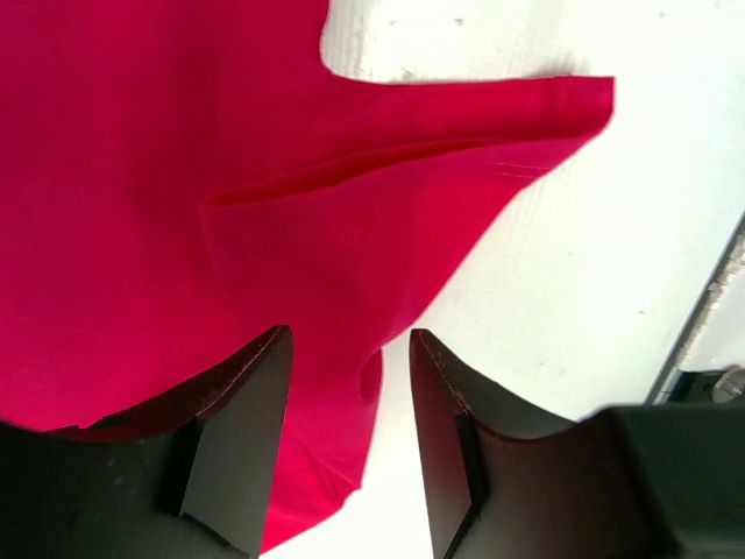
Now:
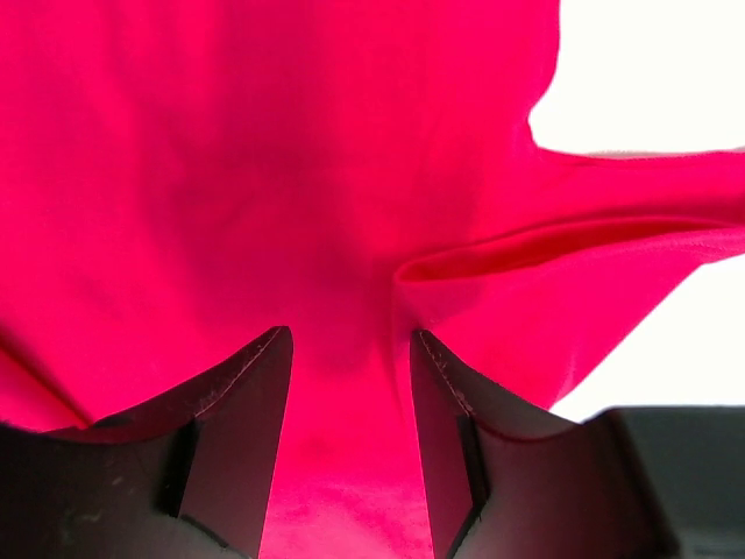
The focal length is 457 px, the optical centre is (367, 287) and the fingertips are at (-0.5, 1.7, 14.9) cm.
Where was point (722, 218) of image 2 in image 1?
[529, 137]
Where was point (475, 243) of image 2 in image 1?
[281, 174]
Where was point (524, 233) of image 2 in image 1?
[333, 162]
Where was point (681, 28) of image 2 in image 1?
out of view
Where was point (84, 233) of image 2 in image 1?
out of view
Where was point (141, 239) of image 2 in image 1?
out of view
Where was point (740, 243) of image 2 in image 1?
[551, 160]
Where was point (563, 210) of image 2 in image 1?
[370, 137]
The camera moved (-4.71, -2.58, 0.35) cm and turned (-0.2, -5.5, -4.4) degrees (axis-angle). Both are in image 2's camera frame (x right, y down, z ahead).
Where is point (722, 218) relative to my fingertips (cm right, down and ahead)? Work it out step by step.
Match in image 1: (529, 137)
Lens distortion: small
Without the rotation = (529, 137) rotated by (0.2, 5.5, 4.4) degrees = (592, 144)
Shift in x = 592 - 722 = -130 px
Pixels from centre = 592 - 367 = 225 px
Depth = (focal length · move right - pixels from centre · move ahead) / shift = (457 · (-4.71) - 225 · 0.35) / (-130) = (-2152.47 - 78.75) / (-130) = -2231.22 / (-130) = 17.2 cm
Right of the camera ≈ 13.6 cm
Down from the camera ≈ -2.6 cm
Offset = (right, down, depth) - fingertips = (13.6, -2.6, 17.2) - (-0.5, 1.7, 14.9) = (14.1, -4.3, 2.3) cm
Between the fingers? no
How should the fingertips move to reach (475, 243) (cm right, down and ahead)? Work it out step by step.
Match in image 1: (281, 174)
Lens distortion: small
Without the rotation = (281, 174) rotated by (0.2, 5.5, 4.4) degrees = (334, 169)
Shift in x = 334 - 475 = -141 px
Pixels from centre = 334 - 367 = -33 px
Depth = (focal length · move right - pixels from centre · move ahead) / shift = (457 · (-4.71) - (-33) · 0.35) / (-141) = (-2152.47 - (-11.55)) / (-141) = -2140.92 / (-141) = 15.2 cm
Right of the camera = (x - centre x) · depth / focal length = (475 - 367) · 15.2 / 457 = 3.6 cm
Down from the camera = (y - centre y) · depth / focal length = (243 - 287) · 15.2 / 457 = -1.5 cm
Offset = (right, down, depth) - fingertips = (3.6, -1.5, 15.2) - (-0.5, 1.7, 14.9) = (4.1, -3.2, 0.3) cm
Between the fingers? no
